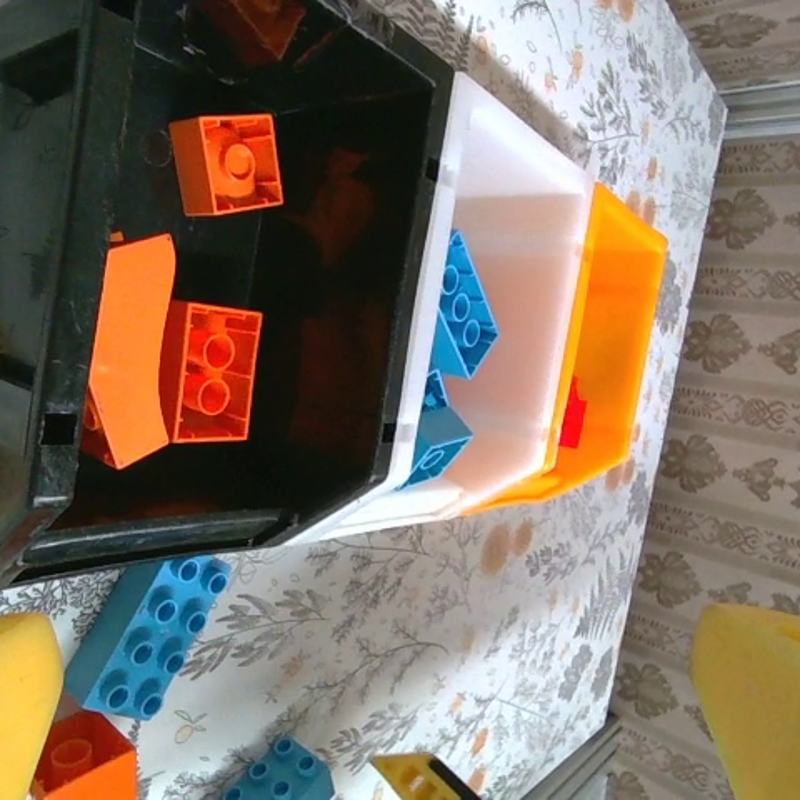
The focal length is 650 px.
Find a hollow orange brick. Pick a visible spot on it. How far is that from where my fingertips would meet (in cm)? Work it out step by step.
Where the fingertips would meet: at (374, 638), depth ≈ 9.4 cm
Hollow orange brick: at (225, 154), depth ≈ 22.4 cm
Forward = object depth - fingertip depth = 22.4 - 9.4 = 13.0 cm
Right of the fingertips ≈ -4.9 cm
Down from the fingertips ≈ -12.0 cm
Total distance = √(forward² + right² + down²) = √(13.0² + (-4.9)² + (-12.0)²) = 18.4 cm
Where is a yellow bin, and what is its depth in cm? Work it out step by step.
Location: (614, 312)
Edge pixels: (544, 500), (648, 226)
Apparent span = √((648 - 544)² + (500 - 226)²) = 293 px
Actual span ≈ 17.8 cm
Depth = focal length × actual span / apparent span = 650 × 17.8 / 293 = 39.5 cm
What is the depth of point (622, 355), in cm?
40.3
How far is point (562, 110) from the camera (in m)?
0.43
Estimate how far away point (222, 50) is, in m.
0.21
